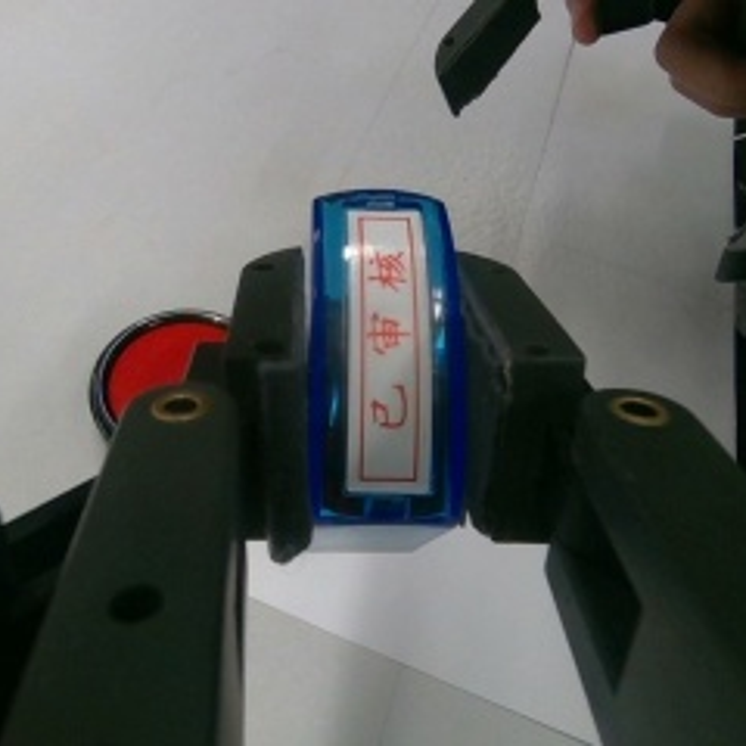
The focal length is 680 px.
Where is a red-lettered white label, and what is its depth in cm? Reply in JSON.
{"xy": [386, 461], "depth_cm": 9.8}
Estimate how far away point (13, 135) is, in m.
0.327
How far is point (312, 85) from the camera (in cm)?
37.6
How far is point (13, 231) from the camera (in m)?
0.294
